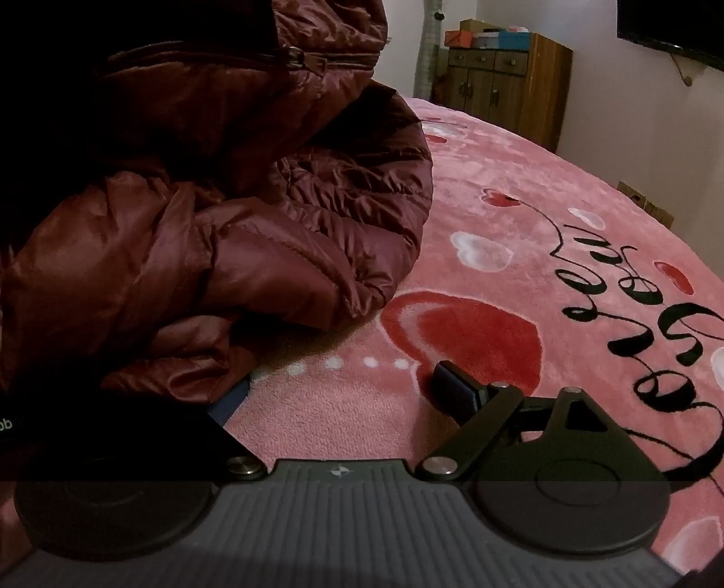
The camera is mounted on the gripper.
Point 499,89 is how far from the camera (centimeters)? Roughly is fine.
About 150 centimeters.
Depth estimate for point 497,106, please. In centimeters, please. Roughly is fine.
About 156 centimeters.
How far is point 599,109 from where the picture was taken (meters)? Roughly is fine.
About 1.13 meters.
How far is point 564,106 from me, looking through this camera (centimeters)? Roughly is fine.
About 139 centimeters.
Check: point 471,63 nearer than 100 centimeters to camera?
No.
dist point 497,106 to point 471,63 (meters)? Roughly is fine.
About 0.41 meters.
